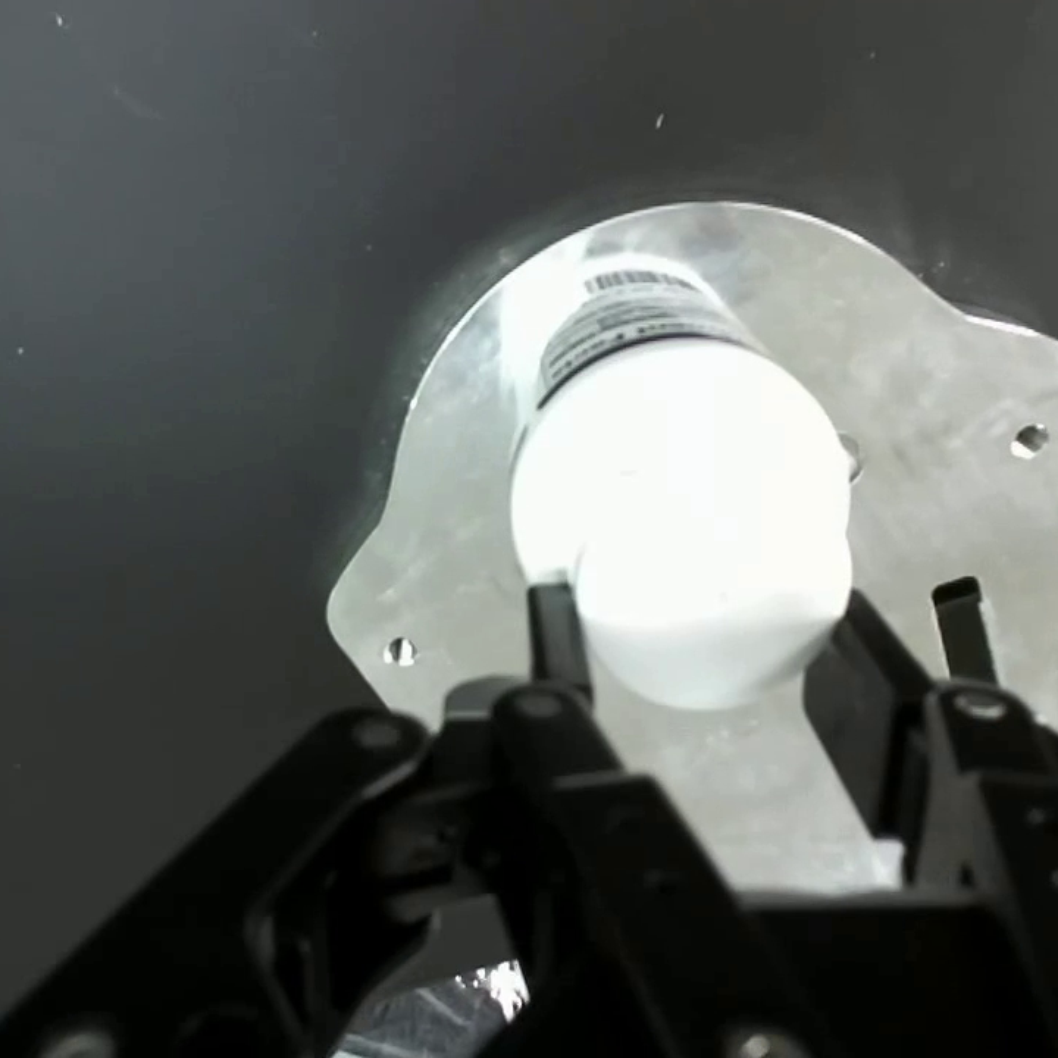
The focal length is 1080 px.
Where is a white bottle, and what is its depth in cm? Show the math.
Pixel: (682, 460)
Edge pixels: (573, 584), (788, 373)
Apparent span = sqrt((788 - 573)**2 + (584 - 373)**2) = 301 px
Physical span ~ 4.6 cm
Distance = focal length * physical span / apparent span = 1080 * 4.6 / 301 = 16.5 cm
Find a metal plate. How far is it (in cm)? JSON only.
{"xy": [936, 379], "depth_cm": 24.8}
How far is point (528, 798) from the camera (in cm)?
10.7
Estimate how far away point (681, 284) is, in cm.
23.2
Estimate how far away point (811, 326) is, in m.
0.242
